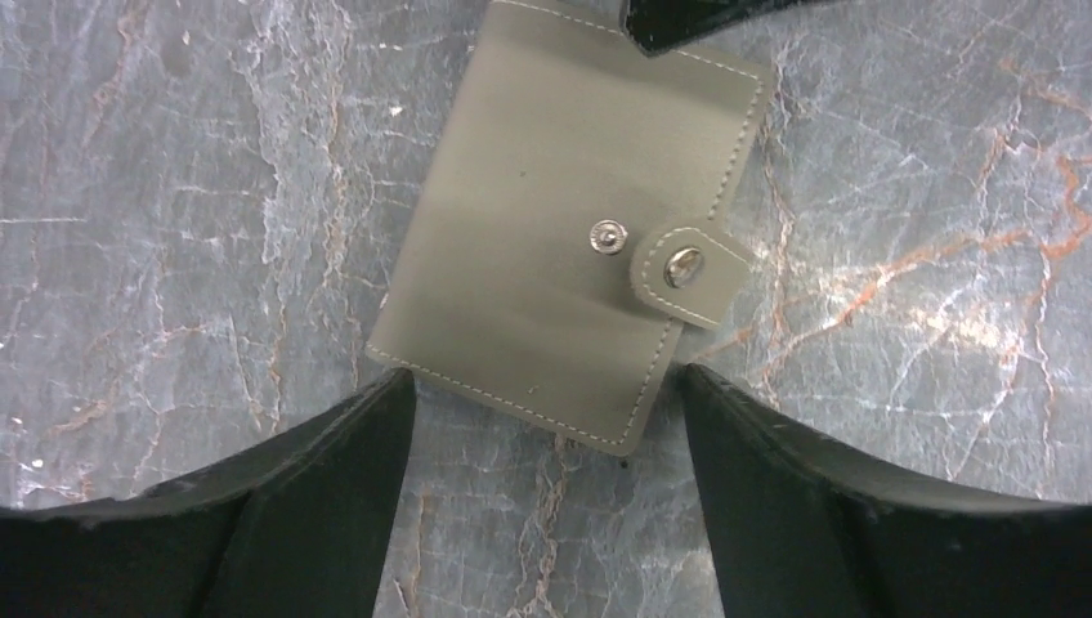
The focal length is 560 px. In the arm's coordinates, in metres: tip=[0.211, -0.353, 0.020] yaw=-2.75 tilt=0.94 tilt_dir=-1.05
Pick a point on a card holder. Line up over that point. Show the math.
Card holder: at (571, 254)
Where the gripper would land: (547, 380)
Gap right in the picture ~ 0.008 m
Gap up in the picture ~ 0.032 m
Picture right, in the arm's axes = (cos(yaw), sin(yaw)) = (cos(-2.75), sin(-2.75)) = (-0.924, -0.382)
Picture up, in the arm's axes = (-sin(yaw), cos(yaw)) = (0.382, -0.924)
Move = gap right * picture right + gap up * picture up = 0.008 * (-0.924, -0.382) + 0.032 * (0.382, -0.924) = (0.005, -0.033) m
New position = tip + move = (0.211, -0.353) + (0.005, -0.033) = (0.216, -0.386) m
Length of the move = sqrt(0.005**2 + (-0.033)**2) = 0.033 m
Lined up already (within 0.02 m)? 0.033 >= 0.02, so no
